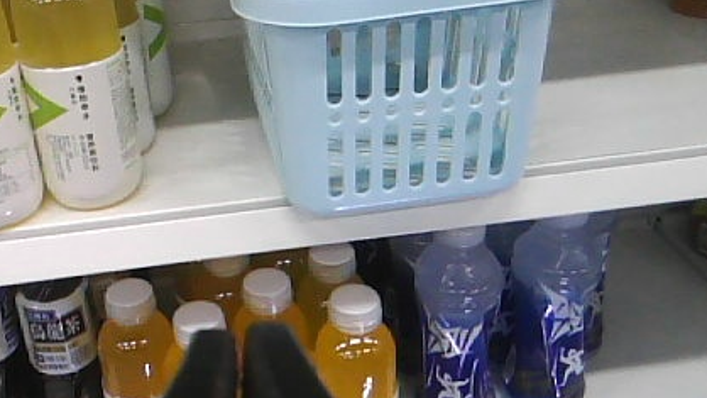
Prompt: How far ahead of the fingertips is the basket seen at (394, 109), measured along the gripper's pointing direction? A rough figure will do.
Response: 36 cm

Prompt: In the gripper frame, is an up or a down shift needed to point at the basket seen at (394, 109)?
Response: down

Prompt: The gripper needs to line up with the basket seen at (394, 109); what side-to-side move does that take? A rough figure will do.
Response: 10 cm to the right

